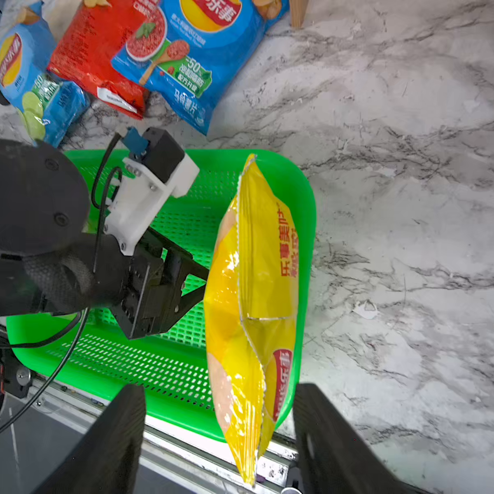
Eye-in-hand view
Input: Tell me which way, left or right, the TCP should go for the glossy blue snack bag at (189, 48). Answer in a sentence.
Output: With respect to the fingers, the glossy blue snack bag at (189, 48) is located on the left.
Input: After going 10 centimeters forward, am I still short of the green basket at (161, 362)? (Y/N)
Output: Y.
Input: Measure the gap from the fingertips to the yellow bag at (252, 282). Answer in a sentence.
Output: The distance separating the yellow bag at (252, 282) from the fingertips is 7.8 centimeters.
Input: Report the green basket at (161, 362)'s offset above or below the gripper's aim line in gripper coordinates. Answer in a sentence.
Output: The gripper's vertical error to the green basket at (161, 362), expressed in its own frame, is 19.6 centimeters down.
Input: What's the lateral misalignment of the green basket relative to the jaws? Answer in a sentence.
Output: The horizontal offset in the image from the tool tip to the green basket is 6.6 centimeters left.
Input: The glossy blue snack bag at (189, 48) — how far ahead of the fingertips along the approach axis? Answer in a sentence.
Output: The remaining forward travel before the fingers are even with the glossy blue snack bag at (189, 48) is 36.4 centimeters.
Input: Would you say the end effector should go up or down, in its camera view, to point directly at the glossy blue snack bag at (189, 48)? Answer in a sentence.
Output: To line up on the glossy blue snack bag at (189, 48), the camera view shows the gripper should go up.
